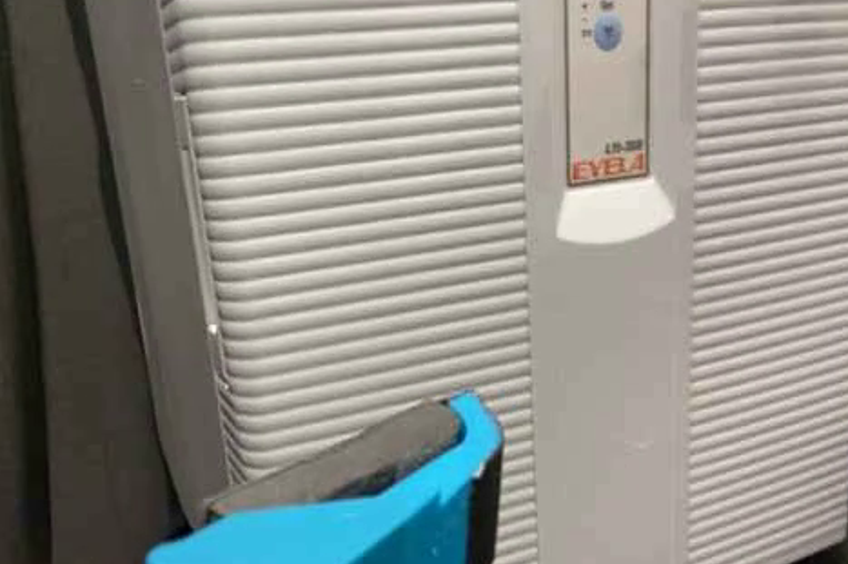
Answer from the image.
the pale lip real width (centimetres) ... 2.2
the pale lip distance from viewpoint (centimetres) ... 30.8
